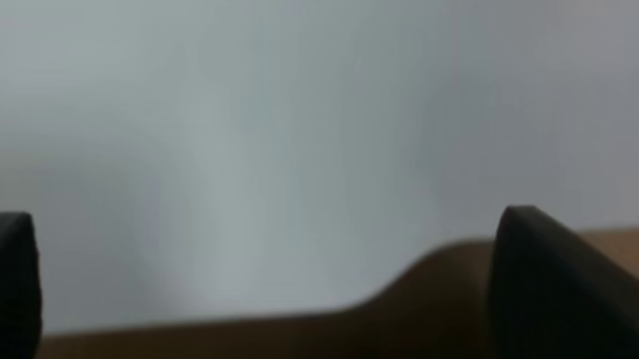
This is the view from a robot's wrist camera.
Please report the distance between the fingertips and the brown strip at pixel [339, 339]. 22.2 centimetres
